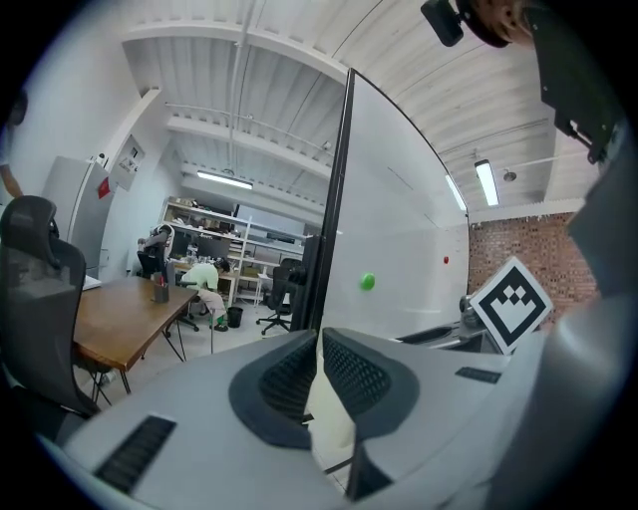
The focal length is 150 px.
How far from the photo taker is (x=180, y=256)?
108.28 inches

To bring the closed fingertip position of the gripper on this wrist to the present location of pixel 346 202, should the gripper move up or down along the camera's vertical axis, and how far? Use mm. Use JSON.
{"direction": "up", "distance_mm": 148}

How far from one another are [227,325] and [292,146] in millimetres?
3385

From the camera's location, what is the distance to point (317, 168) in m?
2.73

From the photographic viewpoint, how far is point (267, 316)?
9.867 ft

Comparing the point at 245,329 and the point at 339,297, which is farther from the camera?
the point at 245,329

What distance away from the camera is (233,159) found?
9.260ft

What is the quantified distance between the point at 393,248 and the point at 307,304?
0.787ft

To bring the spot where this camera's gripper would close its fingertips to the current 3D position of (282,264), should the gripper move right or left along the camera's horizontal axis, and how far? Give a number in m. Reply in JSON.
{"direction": "left", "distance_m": 0.640}

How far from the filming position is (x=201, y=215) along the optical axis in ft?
10.90

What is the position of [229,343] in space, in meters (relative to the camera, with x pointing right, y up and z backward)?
(-1.307, -1.298, -1.802)

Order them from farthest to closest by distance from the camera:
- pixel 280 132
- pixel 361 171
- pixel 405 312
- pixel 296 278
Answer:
pixel 280 132 > pixel 405 312 > pixel 361 171 > pixel 296 278

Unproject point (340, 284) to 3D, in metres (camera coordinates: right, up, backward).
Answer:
(0.035, -0.053, -0.254)

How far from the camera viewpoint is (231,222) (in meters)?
3.71

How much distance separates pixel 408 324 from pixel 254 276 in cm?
404.6

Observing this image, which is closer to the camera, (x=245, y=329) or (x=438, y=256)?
(x=438, y=256)

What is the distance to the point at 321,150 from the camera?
2.43m

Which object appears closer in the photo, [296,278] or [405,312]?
[296,278]

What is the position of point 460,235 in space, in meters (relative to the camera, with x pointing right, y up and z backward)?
(0.852, 0.112, -0.718)

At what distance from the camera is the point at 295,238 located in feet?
15.74

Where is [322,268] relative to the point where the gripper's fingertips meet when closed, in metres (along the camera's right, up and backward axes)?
(-0.004, 0.031, -0.118)

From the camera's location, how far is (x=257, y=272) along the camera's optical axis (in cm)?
391.1

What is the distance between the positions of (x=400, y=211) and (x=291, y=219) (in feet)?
16.01

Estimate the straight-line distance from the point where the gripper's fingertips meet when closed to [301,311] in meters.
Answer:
0.12

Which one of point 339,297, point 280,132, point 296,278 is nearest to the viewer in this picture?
point 296,278

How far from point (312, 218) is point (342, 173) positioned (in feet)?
16.10

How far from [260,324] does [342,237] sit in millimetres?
2959
